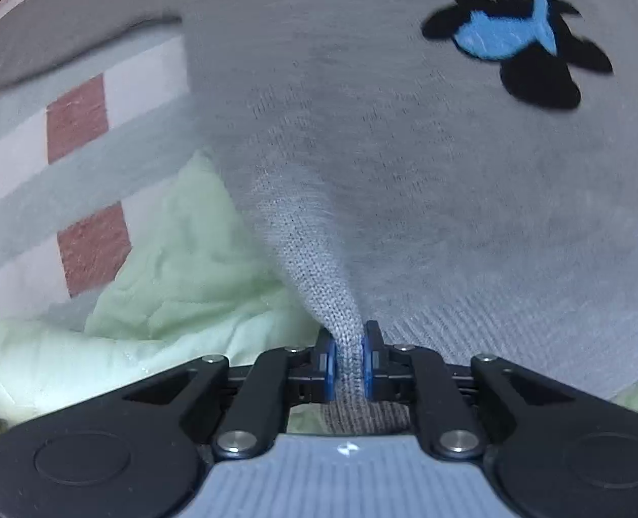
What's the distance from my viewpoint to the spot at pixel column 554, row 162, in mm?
236 millimeters.
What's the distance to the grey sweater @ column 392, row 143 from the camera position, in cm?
23.9 centimeters.
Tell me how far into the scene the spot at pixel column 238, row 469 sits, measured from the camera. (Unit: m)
0.058 meters.
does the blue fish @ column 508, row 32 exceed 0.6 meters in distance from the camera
No.
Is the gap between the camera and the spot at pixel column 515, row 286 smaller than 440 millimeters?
Yes.
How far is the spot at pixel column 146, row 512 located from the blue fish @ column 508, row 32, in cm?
37.3 centimeters.
